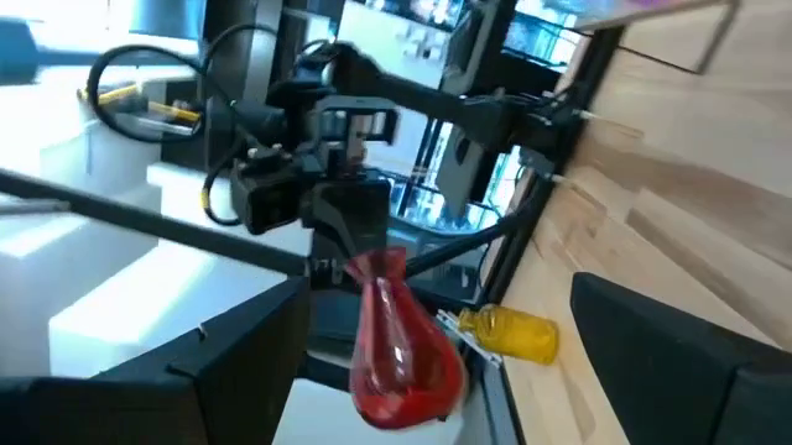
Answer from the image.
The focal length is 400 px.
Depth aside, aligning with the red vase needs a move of 8 millimetres left and 103 millimetres down.
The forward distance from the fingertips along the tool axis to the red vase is 89 millimetres.
